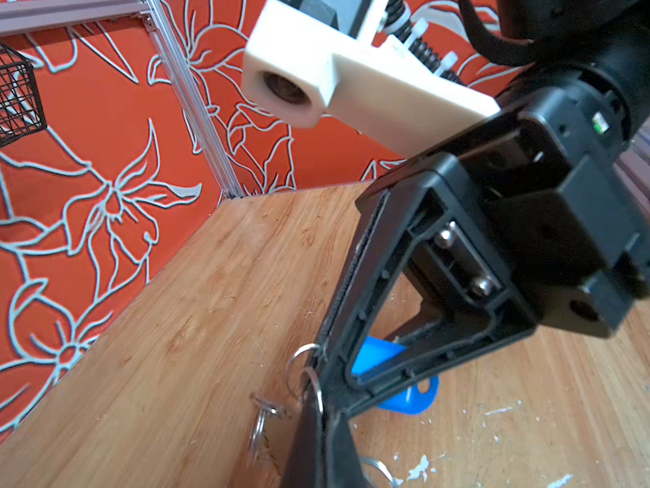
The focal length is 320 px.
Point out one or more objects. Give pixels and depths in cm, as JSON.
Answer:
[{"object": "blue-tagged key", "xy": [406, 397], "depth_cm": 11.9}]

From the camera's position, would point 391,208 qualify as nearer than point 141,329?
Yes

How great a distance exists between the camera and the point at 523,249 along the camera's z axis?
107 millimetres

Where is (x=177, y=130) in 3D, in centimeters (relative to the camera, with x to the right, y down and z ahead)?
(-32.1, -23.2, 68.5)

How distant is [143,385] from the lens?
0.388m

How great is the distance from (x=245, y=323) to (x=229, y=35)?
1.718ft

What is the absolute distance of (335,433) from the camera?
3.08 inches

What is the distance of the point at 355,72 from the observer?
0.108 m

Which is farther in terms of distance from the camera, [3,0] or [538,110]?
[3,0]

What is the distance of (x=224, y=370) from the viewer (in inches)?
14.62

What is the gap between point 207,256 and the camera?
1.915ft

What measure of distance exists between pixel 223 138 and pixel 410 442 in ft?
2.296

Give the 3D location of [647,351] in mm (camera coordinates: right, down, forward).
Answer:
(259, 80, 263)

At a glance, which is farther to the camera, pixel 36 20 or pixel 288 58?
pixel 36 20

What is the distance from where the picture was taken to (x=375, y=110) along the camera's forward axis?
0.125m

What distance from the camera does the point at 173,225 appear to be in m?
0.662

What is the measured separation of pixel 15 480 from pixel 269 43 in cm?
48.5

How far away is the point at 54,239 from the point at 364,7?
552 mm
